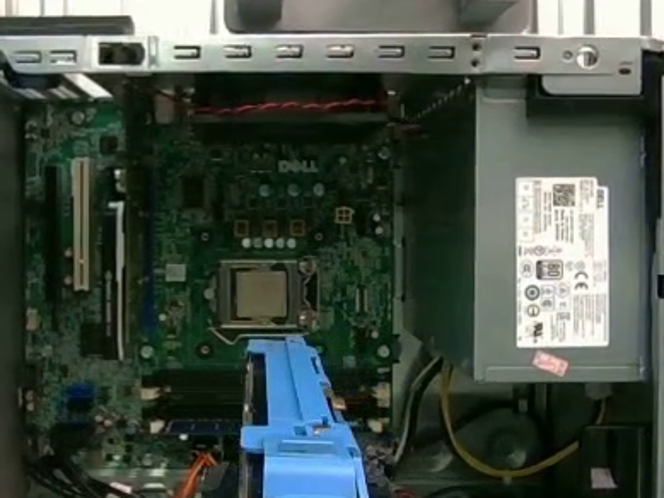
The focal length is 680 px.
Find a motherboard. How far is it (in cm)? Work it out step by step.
Location: (181, 244)
Opposite edges: (27, 284), (395, 286)
Span in pixels = sqrt((395 - 27)**2 + (286 - 284)**2) = 368 px
Actual span ~ 24.3 cm
Depth = focal length * actual span / span in pixels = 680 * 24.3 / 368 = 44.9 cm
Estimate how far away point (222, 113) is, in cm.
30.3
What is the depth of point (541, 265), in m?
0.307
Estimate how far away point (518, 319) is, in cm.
30.7
